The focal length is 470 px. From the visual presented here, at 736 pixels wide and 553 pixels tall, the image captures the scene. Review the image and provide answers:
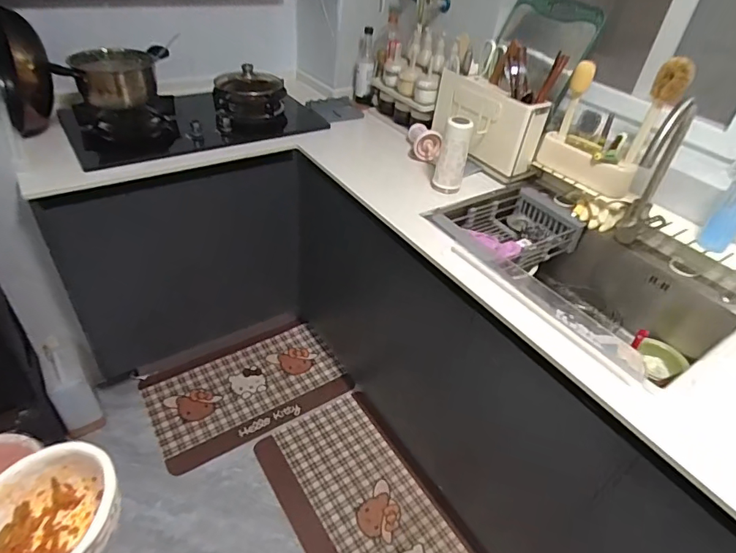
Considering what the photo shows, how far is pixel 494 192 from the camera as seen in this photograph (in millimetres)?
1382

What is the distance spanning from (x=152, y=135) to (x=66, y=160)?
35.0cm

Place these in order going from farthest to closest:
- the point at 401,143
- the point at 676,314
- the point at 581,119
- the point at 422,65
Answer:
1. the point at 401,143
2. the point at 422,65
3. the point at 581,119
4. the point at 676,314

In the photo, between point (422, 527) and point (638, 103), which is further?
point (422, 527)

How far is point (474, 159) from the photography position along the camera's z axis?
142.3 centimetres

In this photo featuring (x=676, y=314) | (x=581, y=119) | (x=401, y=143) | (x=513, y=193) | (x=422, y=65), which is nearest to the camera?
(x=676, y=314)

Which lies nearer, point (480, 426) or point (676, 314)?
point (676, 314)

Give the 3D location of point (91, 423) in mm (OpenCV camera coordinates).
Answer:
(-915, 487, 1542)

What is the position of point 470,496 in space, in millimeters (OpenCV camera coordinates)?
(324, 695, 1471)

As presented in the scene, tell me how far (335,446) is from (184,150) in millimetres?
1109

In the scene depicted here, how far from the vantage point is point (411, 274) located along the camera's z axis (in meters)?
1.742

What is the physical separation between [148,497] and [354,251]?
107.9 centimetres

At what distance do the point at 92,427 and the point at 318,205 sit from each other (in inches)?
41.81

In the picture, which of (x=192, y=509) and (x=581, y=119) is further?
(x=192, y=509)

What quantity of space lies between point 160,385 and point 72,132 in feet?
3.060

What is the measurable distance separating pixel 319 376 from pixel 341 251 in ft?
1.672

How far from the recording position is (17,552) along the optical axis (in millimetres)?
405

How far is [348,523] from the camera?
1.436 metres

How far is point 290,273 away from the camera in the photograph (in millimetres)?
1939

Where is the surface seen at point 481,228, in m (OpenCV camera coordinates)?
(0.327, -0.138, 1.341)

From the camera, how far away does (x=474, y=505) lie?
146.0 cm

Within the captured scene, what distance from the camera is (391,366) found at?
1807 millimetres

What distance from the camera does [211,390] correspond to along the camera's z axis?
5.835ft
